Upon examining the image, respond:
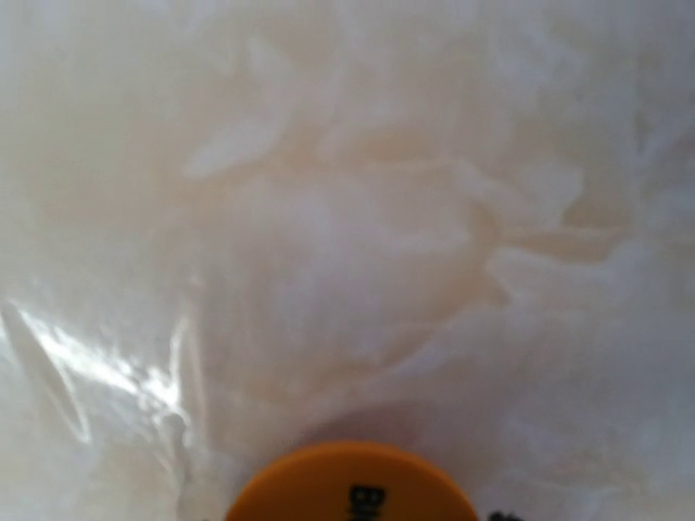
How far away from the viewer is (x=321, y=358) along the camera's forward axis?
0.326 ft

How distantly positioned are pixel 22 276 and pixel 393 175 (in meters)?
0.072

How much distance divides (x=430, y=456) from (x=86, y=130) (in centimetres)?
8.8

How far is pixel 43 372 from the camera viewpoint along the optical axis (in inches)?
3.90

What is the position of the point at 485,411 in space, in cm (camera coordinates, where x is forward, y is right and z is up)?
(10.2, 2.7, -2.9)

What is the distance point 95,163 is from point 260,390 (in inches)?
2.01

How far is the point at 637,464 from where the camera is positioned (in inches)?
4.11

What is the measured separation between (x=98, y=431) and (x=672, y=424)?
0.384 ft

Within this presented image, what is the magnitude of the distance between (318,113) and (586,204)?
0.168ft

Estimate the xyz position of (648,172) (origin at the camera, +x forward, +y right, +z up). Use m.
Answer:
(0.096, 0.058, 0.017)

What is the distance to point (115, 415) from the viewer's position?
0.100m

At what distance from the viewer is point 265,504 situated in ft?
0.293

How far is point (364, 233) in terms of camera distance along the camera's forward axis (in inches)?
3.79

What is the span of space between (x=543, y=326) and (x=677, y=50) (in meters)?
0.059

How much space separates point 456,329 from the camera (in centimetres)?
9.9

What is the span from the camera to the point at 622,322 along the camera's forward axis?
10.0 centimetres

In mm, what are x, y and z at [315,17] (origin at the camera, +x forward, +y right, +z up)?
(91, -5, 42)

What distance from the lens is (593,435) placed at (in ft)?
0.338
